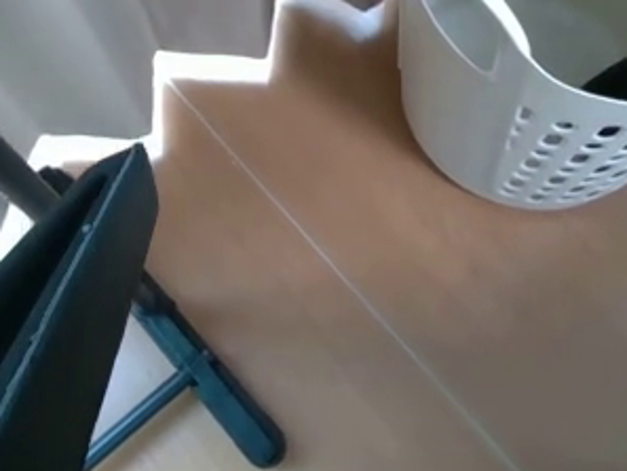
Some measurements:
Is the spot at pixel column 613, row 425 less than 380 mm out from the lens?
no
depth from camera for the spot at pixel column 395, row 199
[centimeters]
about 82.7 cm
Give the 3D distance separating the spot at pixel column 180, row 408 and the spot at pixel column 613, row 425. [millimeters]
about 464 mm
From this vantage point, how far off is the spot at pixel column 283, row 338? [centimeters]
about 77.4 cm
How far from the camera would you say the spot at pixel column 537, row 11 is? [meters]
about 0.886 m
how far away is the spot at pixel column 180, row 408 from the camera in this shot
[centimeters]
about 74.8 cm
